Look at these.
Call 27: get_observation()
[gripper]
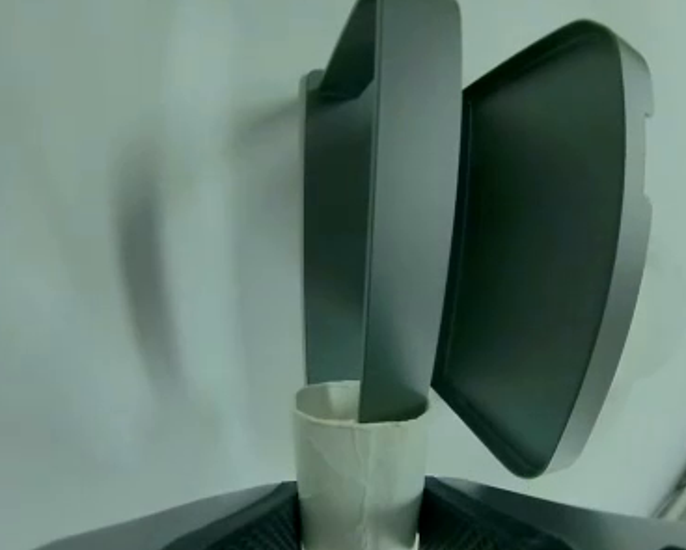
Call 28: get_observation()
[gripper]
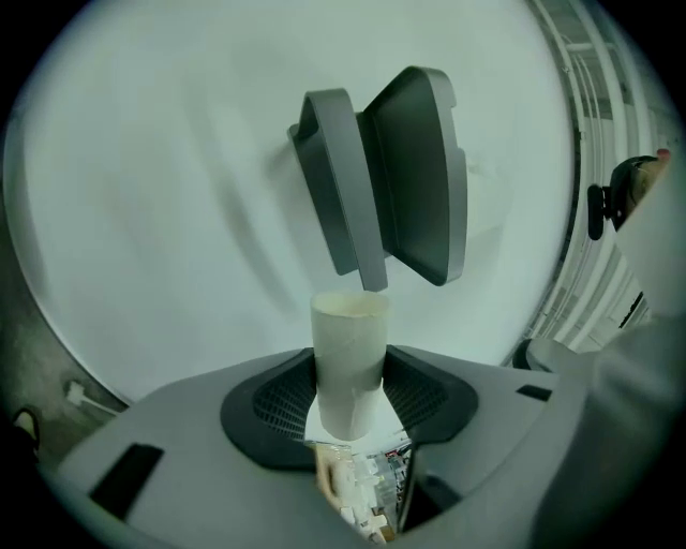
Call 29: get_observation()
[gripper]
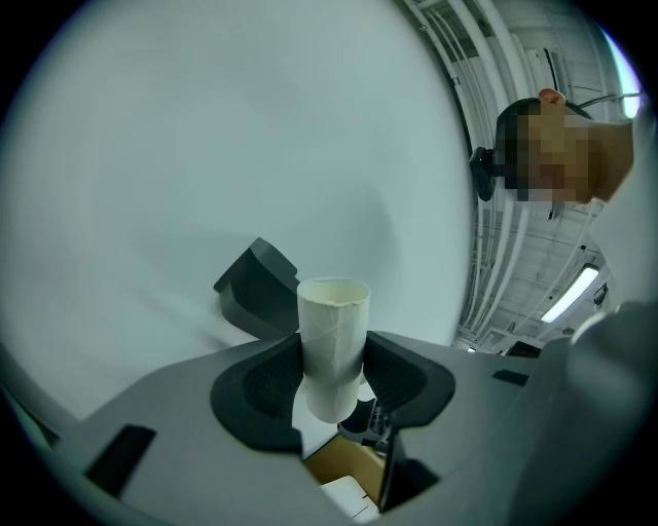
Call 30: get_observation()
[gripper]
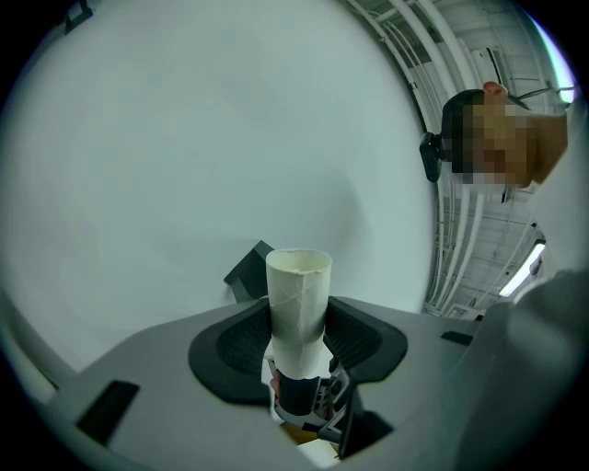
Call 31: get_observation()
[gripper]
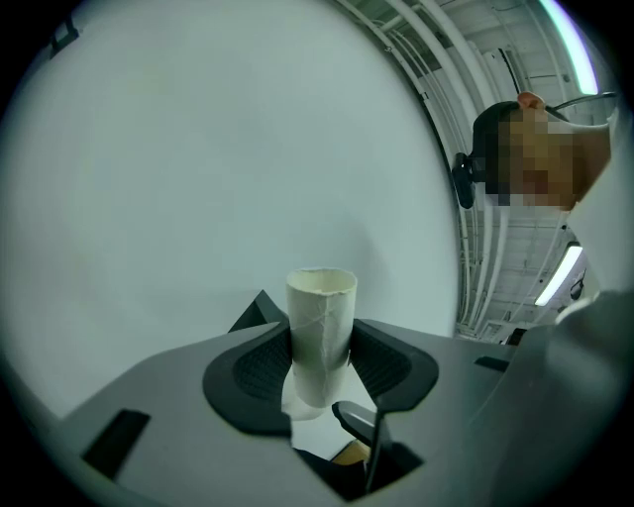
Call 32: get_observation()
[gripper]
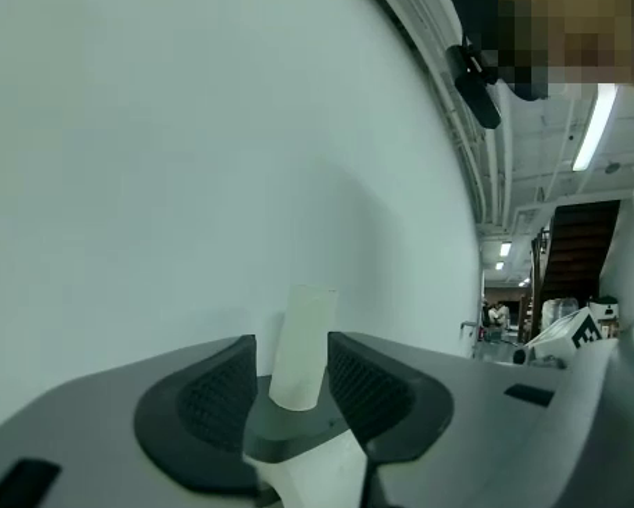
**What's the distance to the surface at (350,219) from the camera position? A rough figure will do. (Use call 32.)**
31 cm

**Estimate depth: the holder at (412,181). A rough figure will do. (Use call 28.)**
11 cm

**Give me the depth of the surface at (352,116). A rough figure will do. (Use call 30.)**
31 cm

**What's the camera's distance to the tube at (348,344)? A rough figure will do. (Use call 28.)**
7 cm

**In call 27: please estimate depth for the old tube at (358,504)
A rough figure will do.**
6 cm

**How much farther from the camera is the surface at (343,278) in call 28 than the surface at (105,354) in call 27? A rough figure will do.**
8 cm

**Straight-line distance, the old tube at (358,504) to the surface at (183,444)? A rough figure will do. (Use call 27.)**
12 cm

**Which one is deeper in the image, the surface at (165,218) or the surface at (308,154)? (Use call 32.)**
the surface at (308,154)

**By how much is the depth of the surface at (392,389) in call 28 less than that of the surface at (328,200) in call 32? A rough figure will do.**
19 cm

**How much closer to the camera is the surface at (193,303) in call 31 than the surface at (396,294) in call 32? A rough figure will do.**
28 cm

